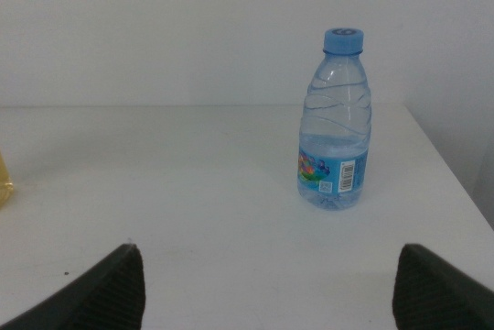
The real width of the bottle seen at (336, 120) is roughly 59mm.
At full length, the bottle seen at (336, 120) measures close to 163mm.
